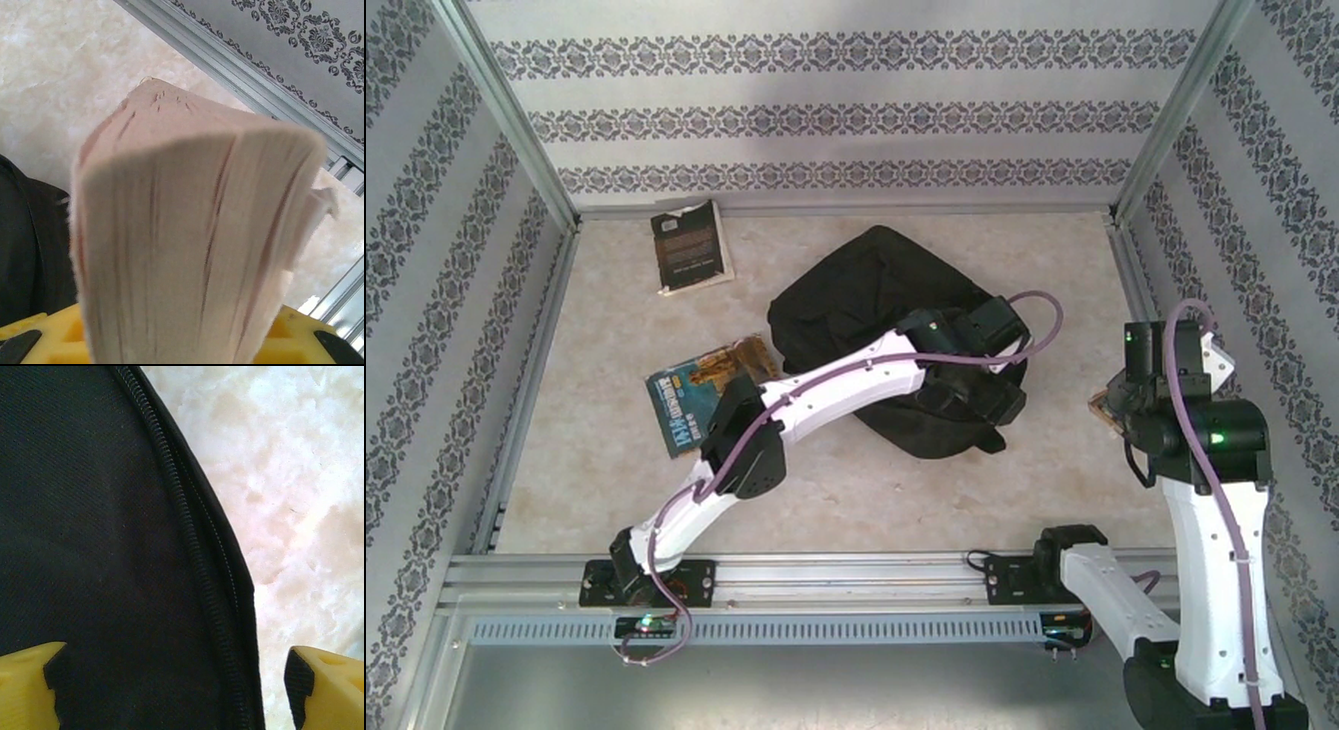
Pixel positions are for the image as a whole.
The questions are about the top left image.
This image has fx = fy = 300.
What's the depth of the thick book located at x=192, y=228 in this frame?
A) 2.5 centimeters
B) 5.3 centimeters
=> B)
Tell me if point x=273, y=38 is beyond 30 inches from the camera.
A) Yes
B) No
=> B)
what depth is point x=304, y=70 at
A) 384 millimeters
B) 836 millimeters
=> A)
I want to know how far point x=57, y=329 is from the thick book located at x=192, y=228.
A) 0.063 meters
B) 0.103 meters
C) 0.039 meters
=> C)
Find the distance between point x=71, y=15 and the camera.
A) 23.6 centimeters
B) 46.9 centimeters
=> B)
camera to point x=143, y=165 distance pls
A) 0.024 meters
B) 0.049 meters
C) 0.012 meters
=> B)
